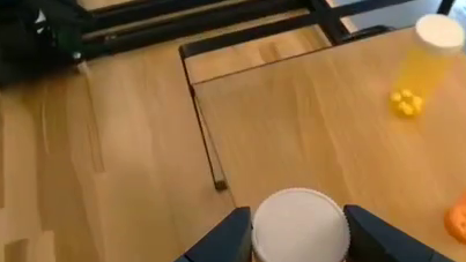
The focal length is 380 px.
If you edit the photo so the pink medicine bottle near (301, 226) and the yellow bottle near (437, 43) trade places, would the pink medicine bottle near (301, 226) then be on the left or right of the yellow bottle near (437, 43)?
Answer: Right.
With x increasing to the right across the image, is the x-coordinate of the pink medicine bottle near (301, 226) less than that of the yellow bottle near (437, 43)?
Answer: Yes.
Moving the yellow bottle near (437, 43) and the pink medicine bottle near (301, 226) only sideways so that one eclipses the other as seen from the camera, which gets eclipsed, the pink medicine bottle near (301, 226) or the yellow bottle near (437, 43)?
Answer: The yellow bottle.
